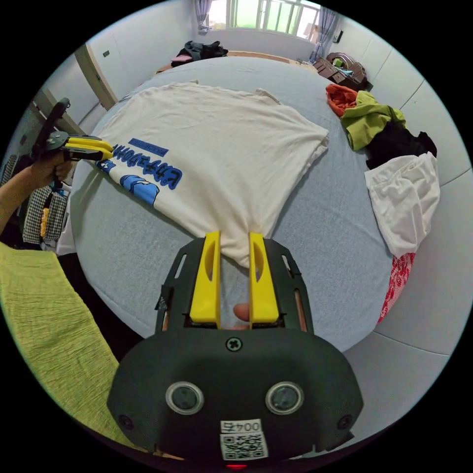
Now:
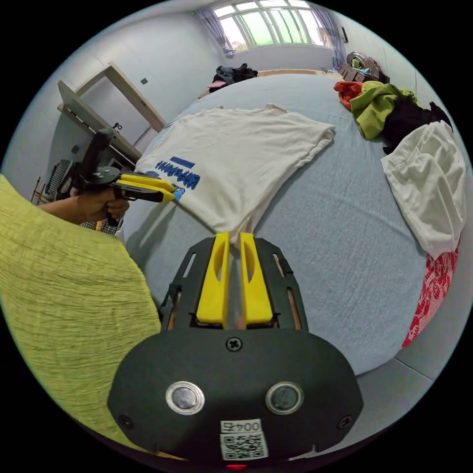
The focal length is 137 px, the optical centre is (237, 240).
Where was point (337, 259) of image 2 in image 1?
[335, 268]
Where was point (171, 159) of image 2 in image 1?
[131, 142]
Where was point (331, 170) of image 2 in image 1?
[328, 181]
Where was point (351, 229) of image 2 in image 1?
[344, 241]
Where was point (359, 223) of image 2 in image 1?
[349, 236]
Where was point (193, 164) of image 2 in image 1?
[165, 150]
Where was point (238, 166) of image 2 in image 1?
[234, 163]
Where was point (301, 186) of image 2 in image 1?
[305, 198]
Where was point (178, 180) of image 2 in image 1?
[145, 172]
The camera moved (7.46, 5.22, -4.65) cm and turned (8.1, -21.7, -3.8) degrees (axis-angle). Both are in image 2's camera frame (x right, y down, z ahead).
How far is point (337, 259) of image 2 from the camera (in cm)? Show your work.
In image 1: (335, 268)
Lens distortion: too large to triangulate
Depth by eye: about 15.1 cm
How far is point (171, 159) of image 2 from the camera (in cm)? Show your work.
In image 1: (131, 142)
Lens distortion: too large to triangulate
Depth by eye: about 34.1 cm
